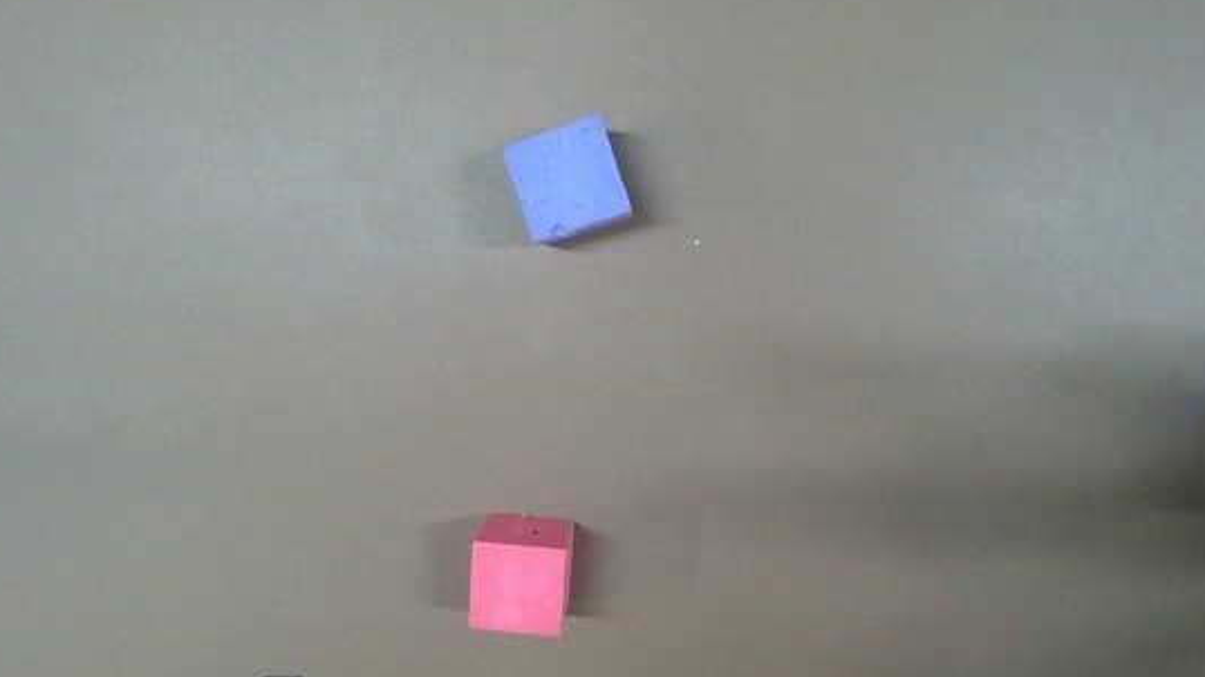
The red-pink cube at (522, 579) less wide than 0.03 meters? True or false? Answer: false
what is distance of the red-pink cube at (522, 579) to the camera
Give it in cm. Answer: 54.6 centimeters
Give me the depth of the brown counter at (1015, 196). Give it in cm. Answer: 55.8 centimeters
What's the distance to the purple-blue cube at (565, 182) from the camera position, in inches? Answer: 19.9 inches
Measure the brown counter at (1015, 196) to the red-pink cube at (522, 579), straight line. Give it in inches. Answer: 15.8 inches
